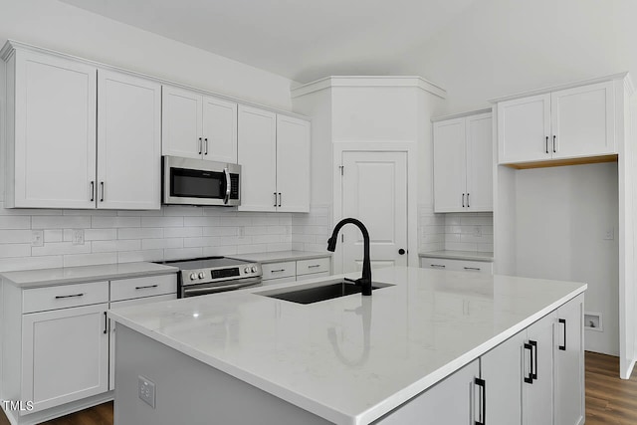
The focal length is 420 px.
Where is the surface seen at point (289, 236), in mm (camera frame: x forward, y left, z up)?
(5105, 359, -292)

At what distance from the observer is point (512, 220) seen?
14.8 feet

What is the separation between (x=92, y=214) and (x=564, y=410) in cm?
348

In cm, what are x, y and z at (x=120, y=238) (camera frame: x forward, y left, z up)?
(355, 168, -22)

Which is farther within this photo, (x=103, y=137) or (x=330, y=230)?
(x=330, y=230)

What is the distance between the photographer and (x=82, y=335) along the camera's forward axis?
2.76 metres

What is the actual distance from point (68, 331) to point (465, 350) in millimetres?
2573

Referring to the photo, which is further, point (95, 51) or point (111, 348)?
point (95, 51)

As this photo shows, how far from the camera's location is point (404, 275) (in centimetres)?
260

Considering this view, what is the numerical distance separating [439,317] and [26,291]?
2.43 meters

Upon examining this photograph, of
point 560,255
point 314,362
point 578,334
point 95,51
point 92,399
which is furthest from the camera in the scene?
point 560,255

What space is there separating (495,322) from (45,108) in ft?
10.1

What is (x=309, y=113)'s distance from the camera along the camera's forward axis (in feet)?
16.4

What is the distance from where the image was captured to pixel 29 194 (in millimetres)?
2801

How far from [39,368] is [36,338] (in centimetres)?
19

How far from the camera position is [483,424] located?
50.9 inches

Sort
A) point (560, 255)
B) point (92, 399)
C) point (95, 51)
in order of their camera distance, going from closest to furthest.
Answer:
point (92, 399), point (95, 51), point (560, 255)

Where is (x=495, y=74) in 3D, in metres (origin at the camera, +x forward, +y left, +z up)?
(4.73, -2.00, 1.57)

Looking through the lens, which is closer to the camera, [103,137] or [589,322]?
[103,137]

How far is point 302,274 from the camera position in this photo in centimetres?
432

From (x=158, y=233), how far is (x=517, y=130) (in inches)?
138

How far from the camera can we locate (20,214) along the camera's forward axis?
3.04m

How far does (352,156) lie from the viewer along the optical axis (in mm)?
4707
